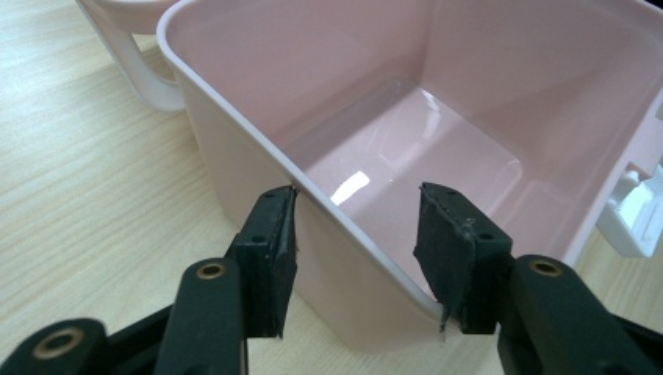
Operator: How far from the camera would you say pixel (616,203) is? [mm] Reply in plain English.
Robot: Around 125 mm.
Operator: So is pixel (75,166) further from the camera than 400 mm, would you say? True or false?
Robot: false
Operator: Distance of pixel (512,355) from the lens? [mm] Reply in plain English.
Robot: The camera is 67 mm from pixel (512,355).
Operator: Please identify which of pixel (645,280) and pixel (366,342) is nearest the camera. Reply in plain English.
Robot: Pixel (366,342) sits closer.
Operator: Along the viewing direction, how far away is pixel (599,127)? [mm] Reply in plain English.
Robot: 214 mm, roughly.
